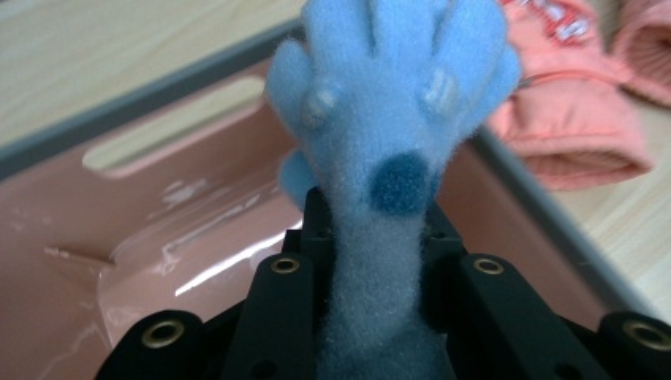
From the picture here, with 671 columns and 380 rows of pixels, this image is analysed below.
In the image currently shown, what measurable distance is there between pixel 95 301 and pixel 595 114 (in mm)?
274

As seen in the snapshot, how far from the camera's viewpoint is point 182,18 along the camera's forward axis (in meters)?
0.26

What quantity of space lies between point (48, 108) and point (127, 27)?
8.2cm

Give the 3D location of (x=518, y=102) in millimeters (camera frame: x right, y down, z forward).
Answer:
(96, -47, 180)

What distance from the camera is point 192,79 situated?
0.444ft

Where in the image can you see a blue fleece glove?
(386, 151)

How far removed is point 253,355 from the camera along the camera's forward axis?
0.05 meters

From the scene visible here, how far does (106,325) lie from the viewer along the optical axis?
0.18 metres

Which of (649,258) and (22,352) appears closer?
(22,352)

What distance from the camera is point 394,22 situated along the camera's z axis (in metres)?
0.09

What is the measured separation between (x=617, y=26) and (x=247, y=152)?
28.4cm

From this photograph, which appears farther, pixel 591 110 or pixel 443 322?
pixel 591 110

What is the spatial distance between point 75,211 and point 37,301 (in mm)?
42

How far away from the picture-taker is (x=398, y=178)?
0.08 metres

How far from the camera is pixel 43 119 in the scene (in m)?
0.23

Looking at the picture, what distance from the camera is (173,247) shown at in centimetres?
19.7

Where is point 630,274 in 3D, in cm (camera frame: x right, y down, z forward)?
(16.4, 4.7, 18.9)

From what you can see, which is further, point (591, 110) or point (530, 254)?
point (591, 110)
